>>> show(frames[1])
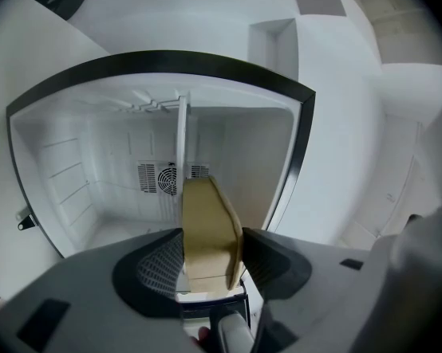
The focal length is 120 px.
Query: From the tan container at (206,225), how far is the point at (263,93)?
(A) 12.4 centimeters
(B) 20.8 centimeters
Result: A
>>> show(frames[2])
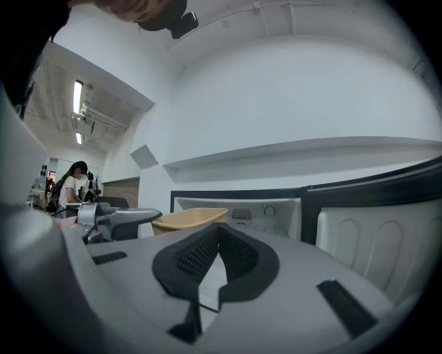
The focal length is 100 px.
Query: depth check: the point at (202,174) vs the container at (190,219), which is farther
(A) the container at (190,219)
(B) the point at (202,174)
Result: B
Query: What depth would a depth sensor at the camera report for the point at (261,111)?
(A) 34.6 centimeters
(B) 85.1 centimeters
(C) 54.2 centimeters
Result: C
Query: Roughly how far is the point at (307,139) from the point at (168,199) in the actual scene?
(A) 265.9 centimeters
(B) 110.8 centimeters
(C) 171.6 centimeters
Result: B
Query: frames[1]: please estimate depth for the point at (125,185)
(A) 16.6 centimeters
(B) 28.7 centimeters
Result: B
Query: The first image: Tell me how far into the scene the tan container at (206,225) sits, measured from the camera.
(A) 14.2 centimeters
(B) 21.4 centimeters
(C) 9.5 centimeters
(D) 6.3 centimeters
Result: C
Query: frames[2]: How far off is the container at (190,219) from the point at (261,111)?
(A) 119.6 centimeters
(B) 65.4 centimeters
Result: B
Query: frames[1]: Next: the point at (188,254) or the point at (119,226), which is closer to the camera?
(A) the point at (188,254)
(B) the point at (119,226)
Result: A
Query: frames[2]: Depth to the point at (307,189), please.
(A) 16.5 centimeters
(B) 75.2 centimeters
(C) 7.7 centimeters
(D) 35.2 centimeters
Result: A
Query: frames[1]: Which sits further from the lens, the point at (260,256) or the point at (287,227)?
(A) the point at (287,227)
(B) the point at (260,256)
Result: A
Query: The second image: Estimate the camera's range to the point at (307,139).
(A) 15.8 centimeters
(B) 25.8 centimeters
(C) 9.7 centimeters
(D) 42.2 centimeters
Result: D
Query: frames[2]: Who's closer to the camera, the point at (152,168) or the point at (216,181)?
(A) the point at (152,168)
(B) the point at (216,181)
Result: B
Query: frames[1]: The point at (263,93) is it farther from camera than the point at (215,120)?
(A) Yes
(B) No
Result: B
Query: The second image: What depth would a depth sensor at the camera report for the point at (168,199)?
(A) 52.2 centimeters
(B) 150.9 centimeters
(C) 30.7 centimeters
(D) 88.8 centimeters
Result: D
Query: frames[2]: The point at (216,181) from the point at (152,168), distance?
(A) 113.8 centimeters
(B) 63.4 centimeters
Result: B
